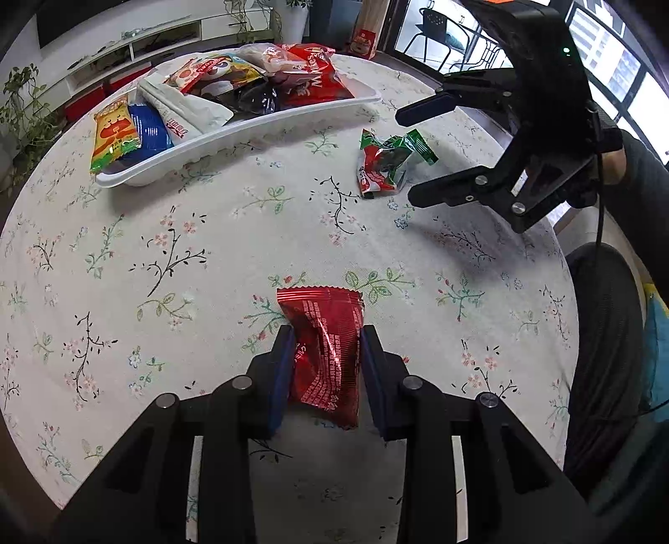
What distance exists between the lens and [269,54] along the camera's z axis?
7.73 inches

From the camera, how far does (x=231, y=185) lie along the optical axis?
0.18m

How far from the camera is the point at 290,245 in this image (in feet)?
0.52

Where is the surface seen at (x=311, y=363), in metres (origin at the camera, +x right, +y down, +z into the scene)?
(-0.006, 0.041, 0.102)

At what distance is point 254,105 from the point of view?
0.689 ft

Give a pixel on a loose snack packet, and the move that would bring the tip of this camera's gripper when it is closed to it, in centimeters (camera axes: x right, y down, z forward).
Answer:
[387, 165], offset (4.7, -11.1, 5.5)

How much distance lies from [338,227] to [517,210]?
0.11 meters

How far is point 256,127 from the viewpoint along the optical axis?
0.632ft

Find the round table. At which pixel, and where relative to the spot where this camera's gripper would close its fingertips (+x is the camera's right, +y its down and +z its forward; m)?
(209,251), offset (-0.071, -0.043, 0.016)

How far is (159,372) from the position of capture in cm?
10.3

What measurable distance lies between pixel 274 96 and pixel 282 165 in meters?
0.09

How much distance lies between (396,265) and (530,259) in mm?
141

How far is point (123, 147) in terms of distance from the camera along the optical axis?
0.444 feet

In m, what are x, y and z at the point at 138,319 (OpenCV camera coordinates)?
(-0.107, 0.031, 0.116)

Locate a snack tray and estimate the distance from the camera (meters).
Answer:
(289, 119), 0.207 meters

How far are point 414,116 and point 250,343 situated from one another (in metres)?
0.20

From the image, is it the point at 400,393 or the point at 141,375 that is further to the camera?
the point at 141,375

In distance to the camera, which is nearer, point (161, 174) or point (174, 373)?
point (174, 373)

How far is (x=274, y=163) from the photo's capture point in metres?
0.19

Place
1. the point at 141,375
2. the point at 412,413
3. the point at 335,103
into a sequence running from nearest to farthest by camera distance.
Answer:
the point at 412,413, the point at 141,375, the point at 335,103
